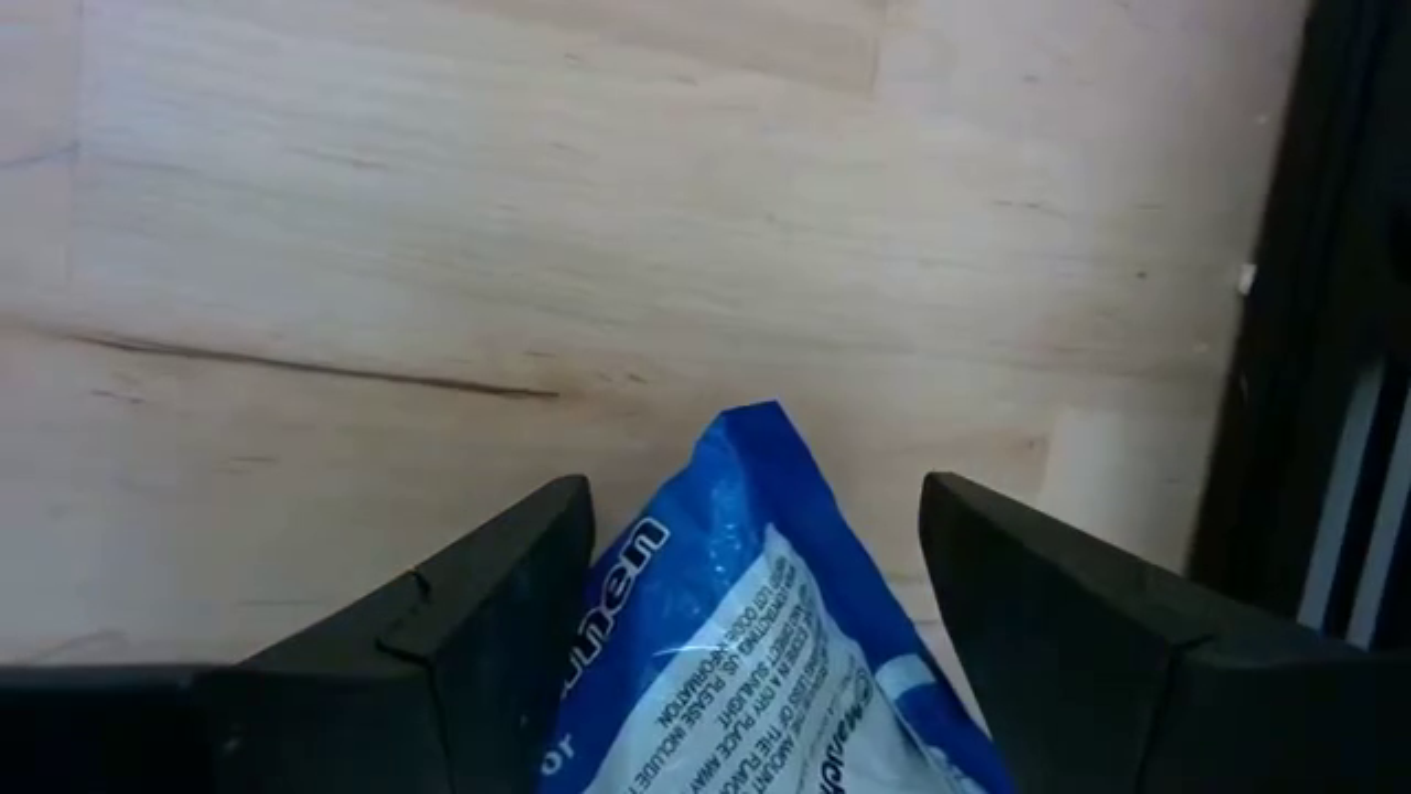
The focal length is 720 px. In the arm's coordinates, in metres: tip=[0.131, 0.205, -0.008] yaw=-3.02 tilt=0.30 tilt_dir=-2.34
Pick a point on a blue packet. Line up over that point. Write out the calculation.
Blue packet: pixel (770, 640)
Spot straight below the gripper: (772, 511)
Gap right in the picture: about -0.007 m
Gap up in the picture: about -0.009 m
Picture right, in the arm's axes = (cos(yaw), sin(yaw)) = (cos(-3.02), sin(-3.02)) = (-0.993, -0.121)
Picture up, in the arm's axes = (-sin(yaw), cos(yaw)) = (0.121, -0.993)
Move = gap right * picture right + gap up * picture up = -0.007 * (-0.993, -0.121) + (-0.009) * (0.121, -0.993) = (0.006, 0.010) m
Goal = tip + move = (0.131, 0.205) + (0.006, 0.010) = (0.137, 0.215) m
Distance to move = sqrt(0.006^2 + 0.010^2) = 0.012 m
Lined up before the move (within 0.02 m)? 0.012 < 0.02, so yes
